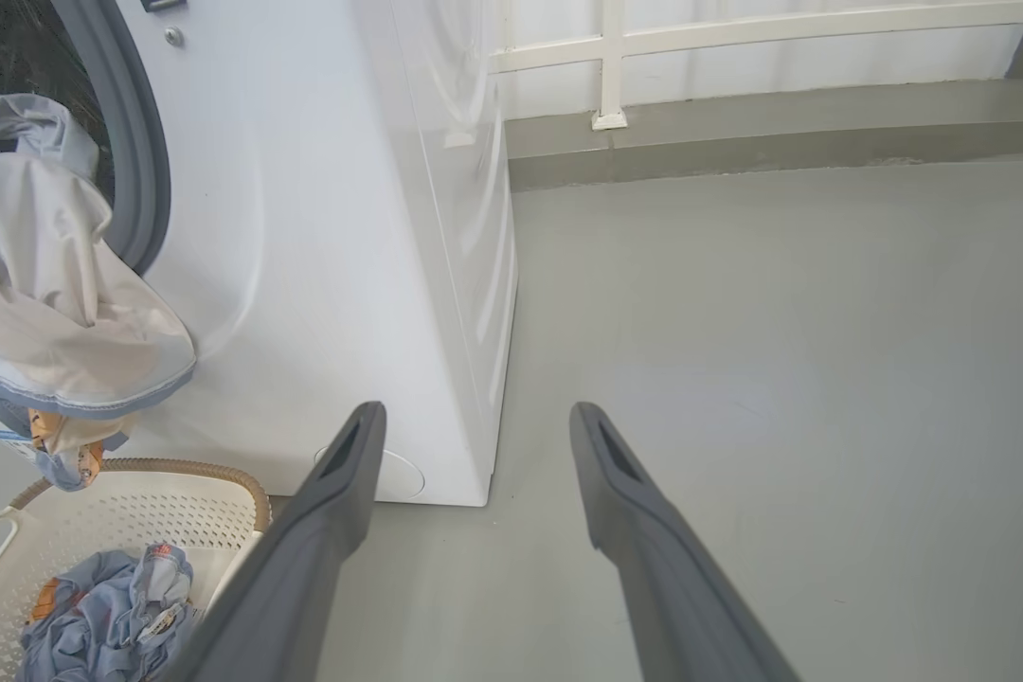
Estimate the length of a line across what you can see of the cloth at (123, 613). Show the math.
True span ≈ 13.7 cm
Endpoints: (31, 613), (192, 613)
Apparent span = 192 - 31 = 161 px
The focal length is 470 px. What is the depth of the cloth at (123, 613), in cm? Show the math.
Depth = focal length · true span / apparent span = 470 · 13.7 / 161 = 40.0 cm
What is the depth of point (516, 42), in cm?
90.8
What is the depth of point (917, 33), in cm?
85.4
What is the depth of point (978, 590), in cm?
33.7
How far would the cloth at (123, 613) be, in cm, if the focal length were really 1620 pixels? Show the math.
Depth = focal length · true span / apparent span = 1620 · 13.7 / 161 = 137.9 cm
